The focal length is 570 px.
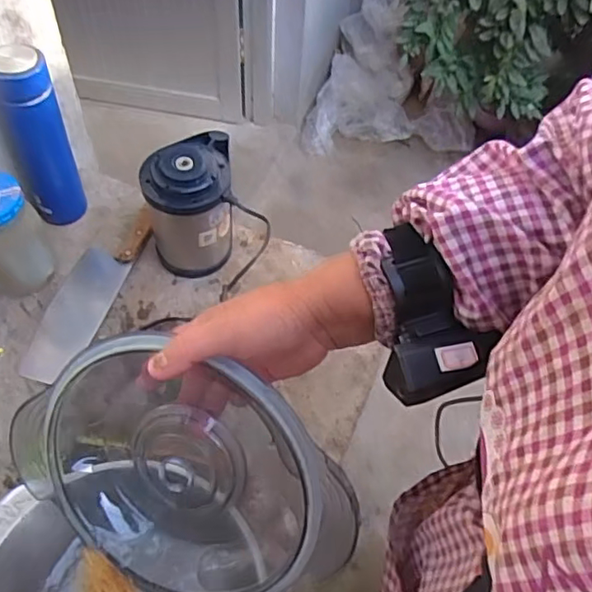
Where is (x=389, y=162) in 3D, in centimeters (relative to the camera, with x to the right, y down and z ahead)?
(28.7, -41.6, 182.9)

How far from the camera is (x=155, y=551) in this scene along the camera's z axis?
17.61 inches

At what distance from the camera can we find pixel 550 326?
252 millimetres

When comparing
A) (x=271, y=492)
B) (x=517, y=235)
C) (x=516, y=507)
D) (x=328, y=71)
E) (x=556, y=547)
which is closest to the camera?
(x=556, y=547)

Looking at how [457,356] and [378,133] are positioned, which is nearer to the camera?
[457,356]

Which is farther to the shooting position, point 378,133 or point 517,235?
point 378,133

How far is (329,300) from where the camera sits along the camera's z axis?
363 millimetres

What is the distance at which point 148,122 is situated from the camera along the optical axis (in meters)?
1.942

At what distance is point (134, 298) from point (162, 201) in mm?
157

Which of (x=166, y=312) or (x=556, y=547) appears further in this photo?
(x=166, y=312)

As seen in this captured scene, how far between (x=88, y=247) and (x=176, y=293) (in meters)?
0.148

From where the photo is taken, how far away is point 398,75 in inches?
76.94

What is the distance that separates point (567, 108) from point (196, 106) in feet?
5.552

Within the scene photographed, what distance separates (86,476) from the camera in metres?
0.451

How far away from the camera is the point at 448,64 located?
1.374m

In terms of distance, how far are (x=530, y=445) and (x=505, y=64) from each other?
49.49 inches

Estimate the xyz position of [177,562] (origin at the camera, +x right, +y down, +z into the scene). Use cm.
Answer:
(-9.5, 21.2, 44.6)

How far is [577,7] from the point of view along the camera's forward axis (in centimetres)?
118.8

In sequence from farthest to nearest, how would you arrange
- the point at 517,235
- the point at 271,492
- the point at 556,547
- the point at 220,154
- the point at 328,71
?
the point at 328,71 → the point at 220,154 → the point at 271,492 → the point at 517,235 → the point at 556,547

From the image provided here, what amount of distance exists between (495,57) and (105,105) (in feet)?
4.077

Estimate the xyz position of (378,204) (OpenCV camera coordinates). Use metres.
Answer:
(0.240, -0.273, 1.731)

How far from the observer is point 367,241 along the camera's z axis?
36.1 cm

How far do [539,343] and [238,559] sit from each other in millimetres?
313
